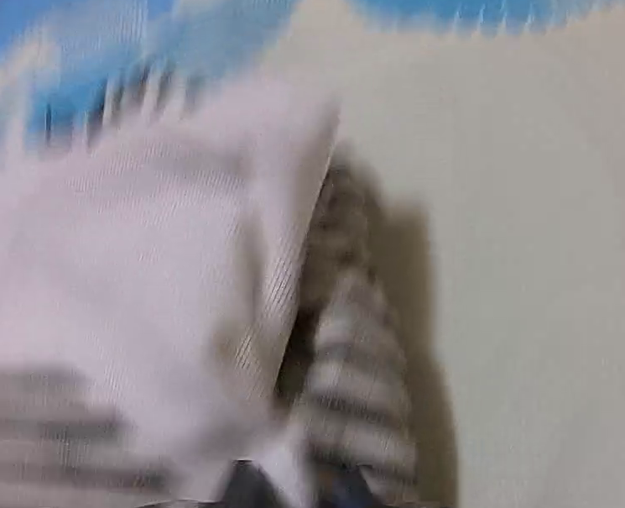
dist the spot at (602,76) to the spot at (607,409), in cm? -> That's roughly 17.5 centimeters.
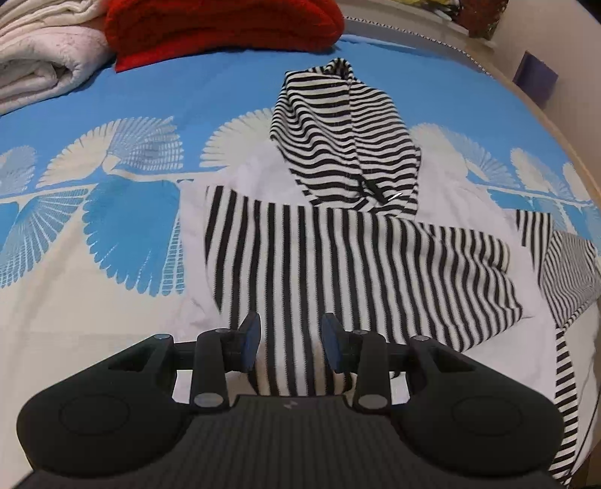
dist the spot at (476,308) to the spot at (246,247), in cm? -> That's roughly 25.6 centimeters.
